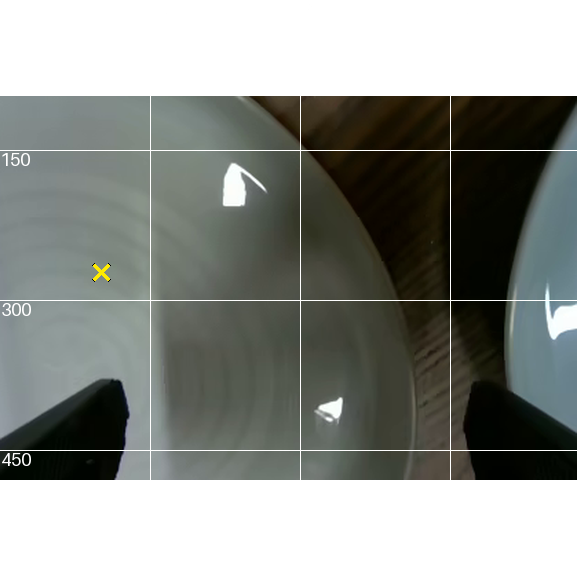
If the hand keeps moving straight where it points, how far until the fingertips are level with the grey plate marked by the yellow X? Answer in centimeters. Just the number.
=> 3.2
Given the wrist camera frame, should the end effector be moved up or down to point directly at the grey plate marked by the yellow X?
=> up
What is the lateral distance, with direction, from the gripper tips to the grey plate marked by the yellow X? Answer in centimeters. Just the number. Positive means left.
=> 5.0
